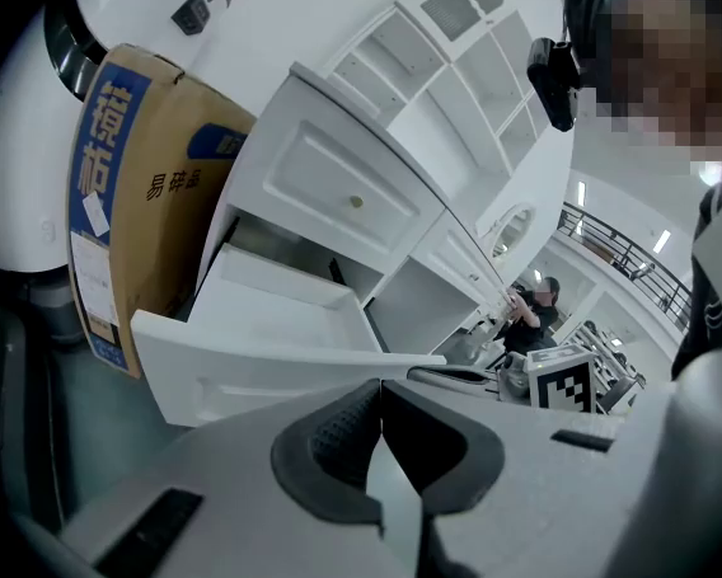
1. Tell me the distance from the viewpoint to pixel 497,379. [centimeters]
The camera is 17.2 centimeters from pixel 497,379.
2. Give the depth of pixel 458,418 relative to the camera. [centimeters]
Roughly 6.1 centimeters from the viewpoint.
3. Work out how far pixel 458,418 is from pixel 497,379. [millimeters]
The distance is about 166 millimeters.
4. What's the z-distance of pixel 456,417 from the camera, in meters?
Roughly 0.062 meters from the viewpoint.
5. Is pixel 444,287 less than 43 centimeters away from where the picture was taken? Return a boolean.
false
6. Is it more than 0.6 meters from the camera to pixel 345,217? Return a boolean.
false
